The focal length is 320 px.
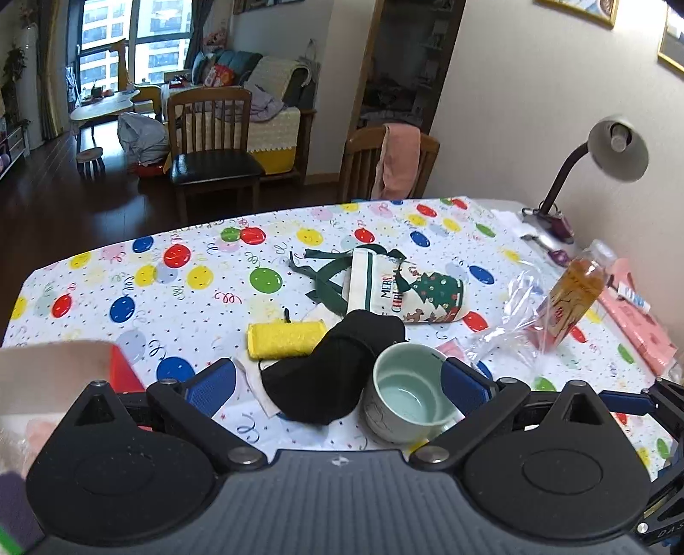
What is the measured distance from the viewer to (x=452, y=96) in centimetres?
99.4

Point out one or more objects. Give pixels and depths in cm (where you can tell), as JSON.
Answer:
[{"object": "amber bottle", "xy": [577, 294], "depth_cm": 33.9}, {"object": "black cloth", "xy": [328, 372], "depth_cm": 25.9}, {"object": "desk lamp", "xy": [611, 149]}, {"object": "balloon-print tablecloth", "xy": [128, 273], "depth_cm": 38.3}, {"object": "yellow rolled towel", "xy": [284, 340], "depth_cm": 33.1}, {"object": "pale green mug", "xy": [406, 393], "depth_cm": 31.8}]

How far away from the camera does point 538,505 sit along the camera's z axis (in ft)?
0.116

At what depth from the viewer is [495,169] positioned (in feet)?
3.115

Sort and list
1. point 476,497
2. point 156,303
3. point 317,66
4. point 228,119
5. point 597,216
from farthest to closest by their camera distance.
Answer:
point 317,66, point 228,119, point 597,216, point 156,303, point 476,497

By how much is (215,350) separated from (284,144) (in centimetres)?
168.3

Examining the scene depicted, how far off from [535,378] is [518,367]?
3.1 centimetres

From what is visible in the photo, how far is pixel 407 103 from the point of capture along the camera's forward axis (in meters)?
3.032

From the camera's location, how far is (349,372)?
0.862ft

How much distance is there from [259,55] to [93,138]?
206.4 cm

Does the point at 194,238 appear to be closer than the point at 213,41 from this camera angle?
Yes

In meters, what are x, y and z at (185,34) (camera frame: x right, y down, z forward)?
(-2.103, -3.430, 2.988)

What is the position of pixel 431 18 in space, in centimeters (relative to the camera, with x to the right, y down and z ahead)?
(95.0, -271.8, 232.4)

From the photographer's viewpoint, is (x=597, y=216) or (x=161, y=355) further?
(x=597, y=216)

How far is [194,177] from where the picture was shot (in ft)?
4.069

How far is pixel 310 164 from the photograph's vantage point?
2.067 m

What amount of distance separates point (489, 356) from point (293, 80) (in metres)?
1.852

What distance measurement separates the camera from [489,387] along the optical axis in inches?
3.74
